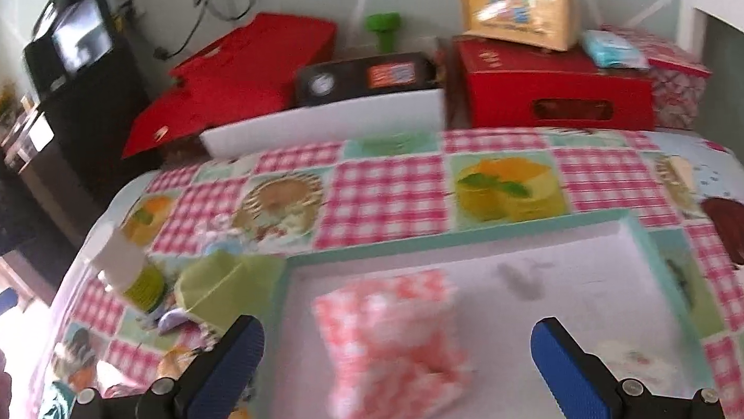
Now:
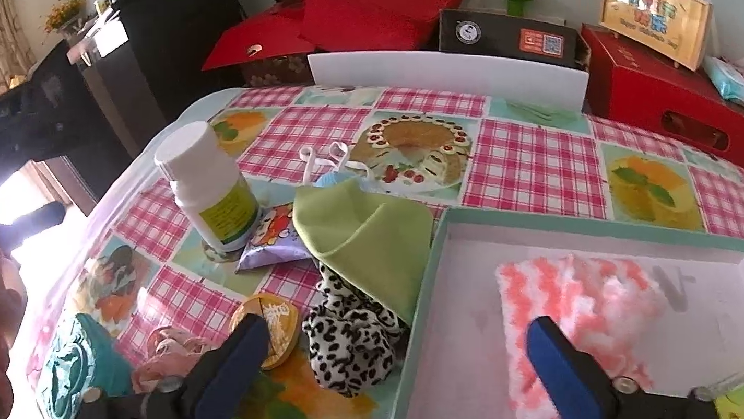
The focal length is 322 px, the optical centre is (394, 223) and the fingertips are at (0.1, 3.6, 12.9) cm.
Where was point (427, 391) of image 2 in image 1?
[288, 402]
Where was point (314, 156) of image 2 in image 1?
[205, 230]
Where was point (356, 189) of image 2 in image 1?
[224, 255]
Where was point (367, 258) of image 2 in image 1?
[223, 309]
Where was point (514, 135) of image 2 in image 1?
[363, 172]
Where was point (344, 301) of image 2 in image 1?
[222, 343]
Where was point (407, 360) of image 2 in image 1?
[258, 384]
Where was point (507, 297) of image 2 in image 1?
[320, 322]
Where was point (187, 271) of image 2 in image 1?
[129, 340]
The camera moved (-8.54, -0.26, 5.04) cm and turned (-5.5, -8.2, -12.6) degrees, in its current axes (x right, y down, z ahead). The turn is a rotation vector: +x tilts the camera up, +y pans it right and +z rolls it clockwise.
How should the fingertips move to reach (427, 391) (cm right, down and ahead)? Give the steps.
Match in image 1: (288, 402)
Lens distortion: too large to triangulate
Depth ≈ 15.9 cm
Right of the camera ≈ 1.8 cm
Down from the camera ≈ 9.2 cm
From the fingertips = (right, down, depth) - fingertips = (1.8, 9.2, 15.9) - (0.1, 3.6, 12.9) = (1.7, 5.6, 3.0) cm
Would closing now pinch that exact spot? no
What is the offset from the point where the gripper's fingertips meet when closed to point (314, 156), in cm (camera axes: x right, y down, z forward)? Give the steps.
Match in image 1: (205, 230)
Lens distortion: too large to triangulate
Depth ≈ 30.1 cm
Right of the camera ≈ -7.8 cm
Down from the camera ≈ -6.5 cm
From the fingertips = (right, down, depth) - fingertips = (-7.8, -6.5, 30.1) - (0.1, 3.6, 12.9) = (-7.9, -10.1, 17.2) cm
Would closing now pinch that exact spot? no
